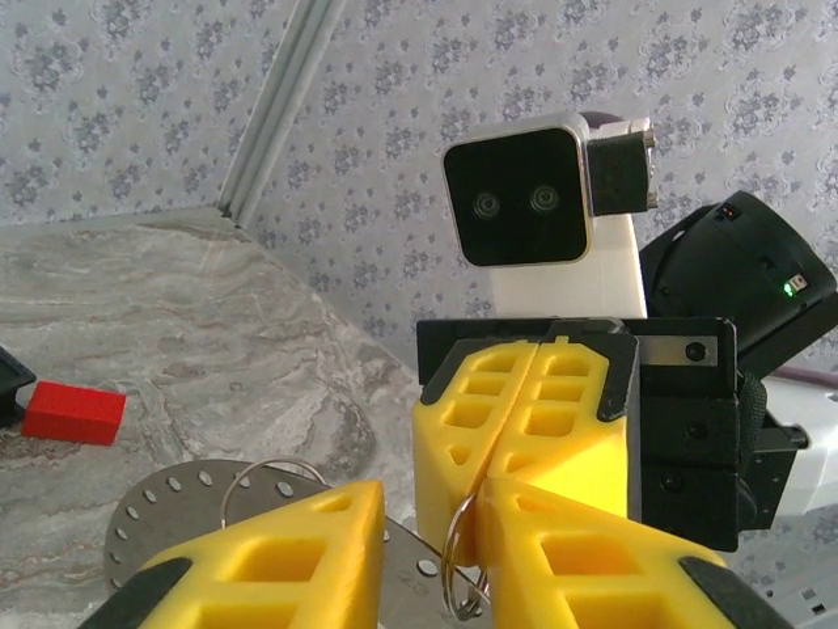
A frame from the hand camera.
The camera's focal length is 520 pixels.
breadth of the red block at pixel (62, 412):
41 mm
